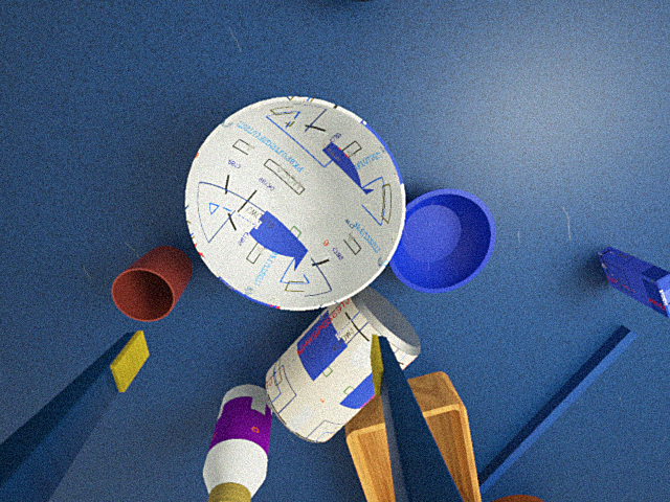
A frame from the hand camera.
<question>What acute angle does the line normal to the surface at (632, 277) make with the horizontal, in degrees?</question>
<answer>0°</answer>
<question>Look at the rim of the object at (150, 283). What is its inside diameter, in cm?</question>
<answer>4 cm</answer>
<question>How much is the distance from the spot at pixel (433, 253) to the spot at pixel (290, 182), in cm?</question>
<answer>13 cm</answer>
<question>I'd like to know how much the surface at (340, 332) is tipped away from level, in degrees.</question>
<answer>53°</answer>
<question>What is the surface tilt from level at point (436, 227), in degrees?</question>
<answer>0°</answer>
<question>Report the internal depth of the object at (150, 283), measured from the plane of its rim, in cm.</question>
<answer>5 cm</answer>
